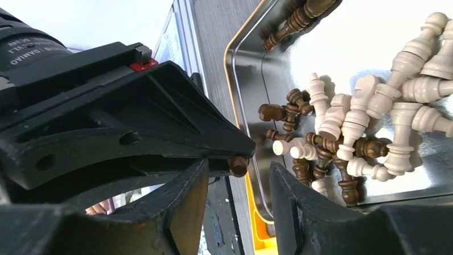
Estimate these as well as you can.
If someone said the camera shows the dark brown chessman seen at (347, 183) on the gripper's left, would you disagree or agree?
Disagree.
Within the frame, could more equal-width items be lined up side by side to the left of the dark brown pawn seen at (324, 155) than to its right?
Yes.
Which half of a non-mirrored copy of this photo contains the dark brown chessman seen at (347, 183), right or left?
Right.
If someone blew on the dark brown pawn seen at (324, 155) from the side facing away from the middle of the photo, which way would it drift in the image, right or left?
Left.
